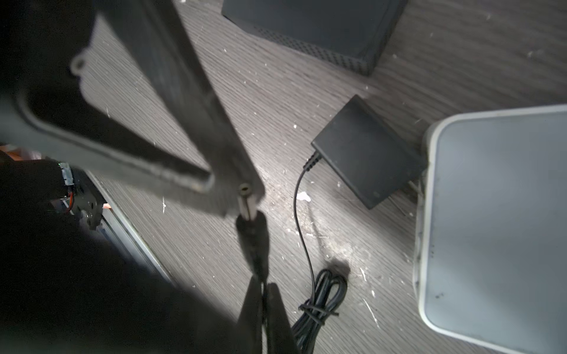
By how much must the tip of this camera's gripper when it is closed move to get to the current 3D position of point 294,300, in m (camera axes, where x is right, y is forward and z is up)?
(0.020, 0.074, -0.046)

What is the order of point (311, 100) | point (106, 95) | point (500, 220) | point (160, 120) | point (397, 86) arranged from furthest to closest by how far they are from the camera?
point (106, 95)
point (160, 120)
point (311, 100)
point (397, 86)
point (500, 220)

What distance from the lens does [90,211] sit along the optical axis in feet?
1.03

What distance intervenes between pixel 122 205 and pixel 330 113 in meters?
0.30

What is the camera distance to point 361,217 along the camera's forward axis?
13.3 cm

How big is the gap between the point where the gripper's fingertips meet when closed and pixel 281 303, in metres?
0.02

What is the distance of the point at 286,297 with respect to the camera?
79 mm

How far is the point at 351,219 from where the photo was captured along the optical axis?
0.14 meters

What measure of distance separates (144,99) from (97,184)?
178 millimetres

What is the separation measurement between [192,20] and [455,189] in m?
0.22

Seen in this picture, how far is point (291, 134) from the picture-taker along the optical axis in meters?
0.15

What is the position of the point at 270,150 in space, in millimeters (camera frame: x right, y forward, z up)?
(-1, 158, 21)

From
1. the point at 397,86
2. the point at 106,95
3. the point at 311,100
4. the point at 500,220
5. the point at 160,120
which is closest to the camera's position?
the point at 500,220

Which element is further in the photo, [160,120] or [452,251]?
[160,120]

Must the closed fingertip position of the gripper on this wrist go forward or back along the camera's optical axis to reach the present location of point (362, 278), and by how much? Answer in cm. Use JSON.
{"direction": "forward", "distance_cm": 4.5}

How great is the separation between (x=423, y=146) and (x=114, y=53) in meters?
0.32

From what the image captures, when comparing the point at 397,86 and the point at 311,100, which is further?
the point at 311,100

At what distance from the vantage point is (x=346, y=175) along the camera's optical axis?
110 millimetres

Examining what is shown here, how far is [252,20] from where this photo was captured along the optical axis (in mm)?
122

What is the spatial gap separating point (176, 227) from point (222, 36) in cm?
18.9

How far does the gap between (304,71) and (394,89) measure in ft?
0.19

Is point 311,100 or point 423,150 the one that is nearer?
point 423,150

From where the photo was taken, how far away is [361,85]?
122 mm

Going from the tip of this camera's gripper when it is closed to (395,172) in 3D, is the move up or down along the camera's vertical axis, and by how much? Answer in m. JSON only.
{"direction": "up", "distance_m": 0.053}

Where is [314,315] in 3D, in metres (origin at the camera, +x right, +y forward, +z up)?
(0.032, 0.146, -0.095)

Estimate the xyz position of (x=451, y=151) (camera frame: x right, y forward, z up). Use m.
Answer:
(0.082, 0.090, 0.012)

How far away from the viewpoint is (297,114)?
0.471 feet
